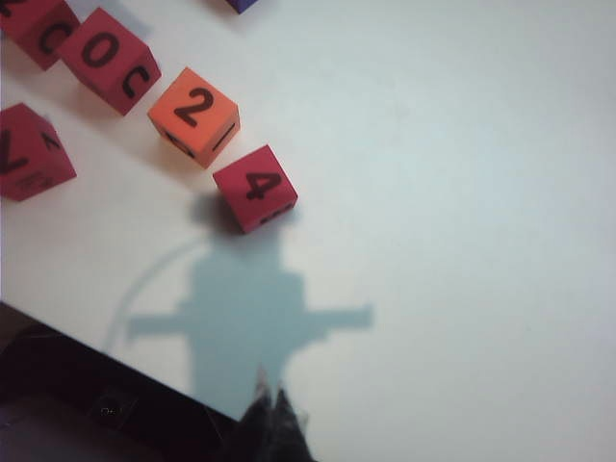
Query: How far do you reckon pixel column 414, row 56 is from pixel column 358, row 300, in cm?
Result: Going straight from pixel column 414, row 56 to pixel column 358, row 300 covers 24.5cm.
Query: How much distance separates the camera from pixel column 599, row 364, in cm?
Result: Pixel column 599, row 364 is at a depth of 42.1cm.
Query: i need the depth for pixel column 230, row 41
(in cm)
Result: The z-distance from the camera to pixel column 230, row 41 is 41.0cm.
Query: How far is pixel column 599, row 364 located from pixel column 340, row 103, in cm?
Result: Pixel column 340, row 103 lies at a distance from pixel column 599, row 364 of about 35.2cm.
